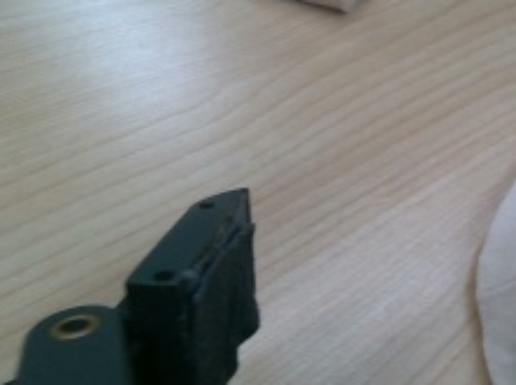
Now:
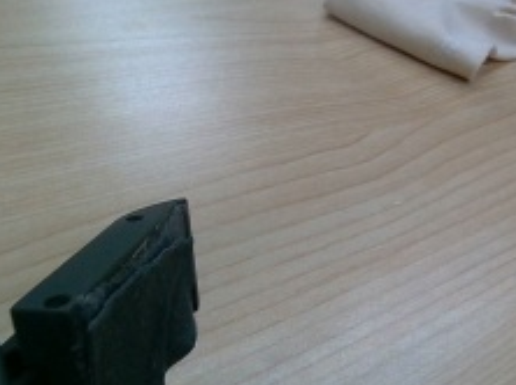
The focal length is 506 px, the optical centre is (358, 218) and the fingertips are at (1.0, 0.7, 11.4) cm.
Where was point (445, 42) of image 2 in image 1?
out of view
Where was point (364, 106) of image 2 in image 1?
[220, 61]
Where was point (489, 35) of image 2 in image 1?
out of view
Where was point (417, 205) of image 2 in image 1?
[267, 160]
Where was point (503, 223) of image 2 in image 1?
[364, 165]
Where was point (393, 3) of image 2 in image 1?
out of view
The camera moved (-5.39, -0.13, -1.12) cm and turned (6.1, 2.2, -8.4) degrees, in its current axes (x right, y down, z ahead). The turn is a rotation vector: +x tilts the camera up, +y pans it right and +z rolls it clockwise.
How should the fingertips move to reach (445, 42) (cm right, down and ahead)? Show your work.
In image 1: out of view, so can't triangulate
Depth by eye ≈ 22.6 cm
Right of the camera = (x − centre x) × depth / focal length = (445 − 358) × 22.6 / 506 = 3.9 cm
Down from the camera = (y − centre y) × depth / focal length = (42 − 218) × 22.6 / 506 = -7.9 cm
Offset = (right, down, depth) − fingertips = (3.9, -7.9, 22.6) − (1.0, 0.7, 11.4) = (2.9, -8.6, 11.2) cm
Would the fingertips close on that exact spot? no
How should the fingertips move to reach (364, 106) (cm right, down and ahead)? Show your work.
In image 1: (220, 61)
Lens distortion: small
Corrected for the turn = (220, 61) rotated by (-6.1, -2.2, 8.4) degrees = (223, 98)
Parallax in x = 223 − 364 = -141 px
Pixels from centre = 223 − 358 = -135 px
Depth = (focal length × move right − pixels from centre × move ahead) / parallax = (506 × (-5.39) − (-135) × (-1.12)) / (-141) = (-2727.34 − 151.2) / (-141) = -2878.54 / (-141) = 20.4 cm
Right of the camera = (x − centre x) × depth / focal length = (364 − 358) × 20.4 / 506 = 0.2 cm
Down from the camera = (y − centre y) × depth / focal length = (106 − 218) × 20.4 / 506 = -4.5 cm
Offset = (right, down, depth) − fingertips = (0.2, -4.5, 20.4) − (1.0, 0.7, 11.4) = (-0.8, -5.2, 9.0) cm
Would the fingertips close on that exact spot? no
